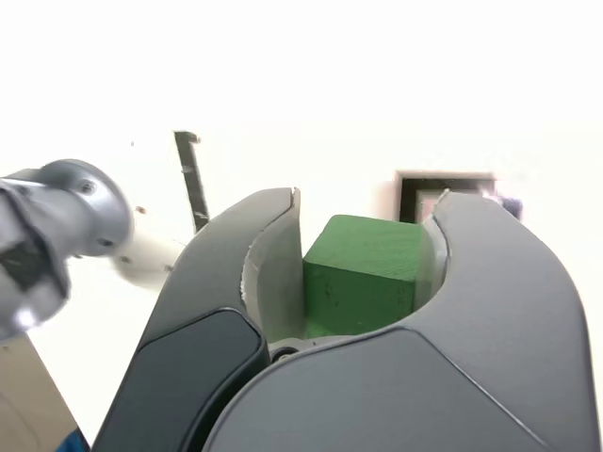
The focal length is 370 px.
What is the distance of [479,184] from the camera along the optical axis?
28.8 cm

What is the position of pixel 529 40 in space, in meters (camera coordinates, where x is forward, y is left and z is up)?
(0.238, -0.151, 0.122)

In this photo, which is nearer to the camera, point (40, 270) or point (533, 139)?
point (533, 139)

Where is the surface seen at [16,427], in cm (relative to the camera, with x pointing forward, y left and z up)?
(197.0, 152.2, -108.2)

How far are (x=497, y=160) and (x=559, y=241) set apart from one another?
3.54 inches

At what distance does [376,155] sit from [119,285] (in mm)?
318

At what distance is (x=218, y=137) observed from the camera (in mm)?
310

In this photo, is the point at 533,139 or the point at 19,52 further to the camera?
the point at 19,52

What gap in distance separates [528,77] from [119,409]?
11.62 inches

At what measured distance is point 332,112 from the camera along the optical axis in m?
0.283

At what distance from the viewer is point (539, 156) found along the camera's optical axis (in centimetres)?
27.0

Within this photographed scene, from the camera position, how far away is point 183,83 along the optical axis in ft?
0.964

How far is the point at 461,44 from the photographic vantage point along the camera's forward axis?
0.246 metres

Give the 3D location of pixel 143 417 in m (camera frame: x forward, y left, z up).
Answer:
(0.059, 0.025, -0.031)

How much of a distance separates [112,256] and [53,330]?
180 millimetres

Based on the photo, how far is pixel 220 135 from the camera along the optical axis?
309 millimetres

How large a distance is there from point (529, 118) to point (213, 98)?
237 millimetres

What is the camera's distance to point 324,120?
28.7 centimetres

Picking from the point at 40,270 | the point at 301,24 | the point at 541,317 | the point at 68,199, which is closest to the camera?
the point at 541,317

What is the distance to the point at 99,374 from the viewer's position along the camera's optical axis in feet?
1.665

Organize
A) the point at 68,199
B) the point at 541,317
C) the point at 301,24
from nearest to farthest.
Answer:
1. the point at 541,317
2. the point at 301,24
3. the point at 68,199

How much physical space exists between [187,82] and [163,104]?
3.1cm

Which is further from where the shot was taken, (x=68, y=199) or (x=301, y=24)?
(x=68, y=199)
